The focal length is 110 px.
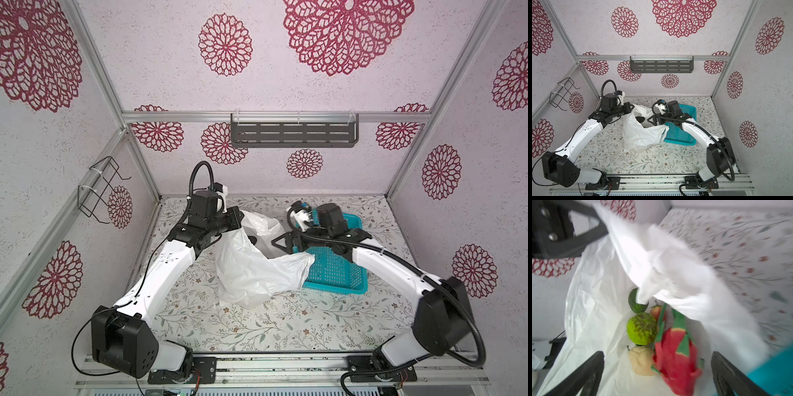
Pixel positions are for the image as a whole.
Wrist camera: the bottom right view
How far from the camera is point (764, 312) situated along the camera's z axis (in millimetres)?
251

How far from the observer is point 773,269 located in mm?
275

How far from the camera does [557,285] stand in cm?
52.0

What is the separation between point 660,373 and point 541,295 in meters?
0.663

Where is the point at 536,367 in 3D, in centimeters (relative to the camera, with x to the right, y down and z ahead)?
(-35.3, 18.1, 29.7)

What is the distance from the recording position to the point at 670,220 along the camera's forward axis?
0.565 metres

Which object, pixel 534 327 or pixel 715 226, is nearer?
pixel 715 226

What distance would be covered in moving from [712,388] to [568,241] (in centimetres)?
33.6

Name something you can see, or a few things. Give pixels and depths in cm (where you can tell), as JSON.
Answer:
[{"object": "small reddish fruit", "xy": [656, 310], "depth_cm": 32.5}, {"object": "bag", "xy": [597, 304]}]

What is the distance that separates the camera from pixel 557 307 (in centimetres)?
56.7

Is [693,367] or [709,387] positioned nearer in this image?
[693,367]

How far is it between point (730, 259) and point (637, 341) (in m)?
0.337

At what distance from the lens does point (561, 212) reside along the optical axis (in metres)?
0.112

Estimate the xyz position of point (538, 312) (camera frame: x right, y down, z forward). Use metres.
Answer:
(-0.628, 0.066, 0.529)

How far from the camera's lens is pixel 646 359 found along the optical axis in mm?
273

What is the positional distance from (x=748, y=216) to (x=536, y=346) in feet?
2.444

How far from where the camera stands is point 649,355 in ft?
0.912

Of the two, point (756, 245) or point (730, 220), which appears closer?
point (756, 245)
